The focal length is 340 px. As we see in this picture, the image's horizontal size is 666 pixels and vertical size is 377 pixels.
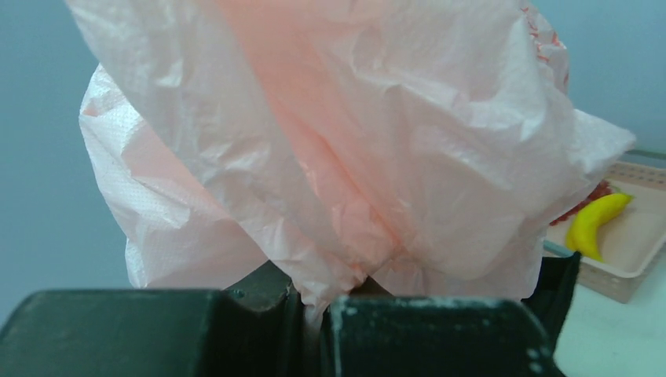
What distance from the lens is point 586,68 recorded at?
2.065ft

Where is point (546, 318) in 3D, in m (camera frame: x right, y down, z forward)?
(0.186, 0.109, 0.290)

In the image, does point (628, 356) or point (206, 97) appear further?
point (628, 356)

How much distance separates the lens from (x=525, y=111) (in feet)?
0.32

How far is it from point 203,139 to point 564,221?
2.494 ft

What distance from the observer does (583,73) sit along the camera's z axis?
637 mm

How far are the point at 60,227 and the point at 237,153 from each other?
22.82 inches

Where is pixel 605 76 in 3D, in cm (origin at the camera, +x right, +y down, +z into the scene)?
(50.8, -21.5, 62.0)

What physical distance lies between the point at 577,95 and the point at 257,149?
796 millimetres

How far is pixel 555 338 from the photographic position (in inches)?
11.98

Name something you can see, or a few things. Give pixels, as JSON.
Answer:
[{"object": "bag", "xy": [338, 141]}]

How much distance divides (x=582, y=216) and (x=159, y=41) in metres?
0.70

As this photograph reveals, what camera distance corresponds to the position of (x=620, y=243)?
0.58m

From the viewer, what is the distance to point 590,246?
0.55 m

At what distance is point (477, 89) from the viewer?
0.10 metres

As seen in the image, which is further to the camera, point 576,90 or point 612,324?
point 576,90

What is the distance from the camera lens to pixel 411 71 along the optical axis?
9.7 cm

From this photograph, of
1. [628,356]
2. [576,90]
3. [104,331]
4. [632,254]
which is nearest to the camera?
[104,331]
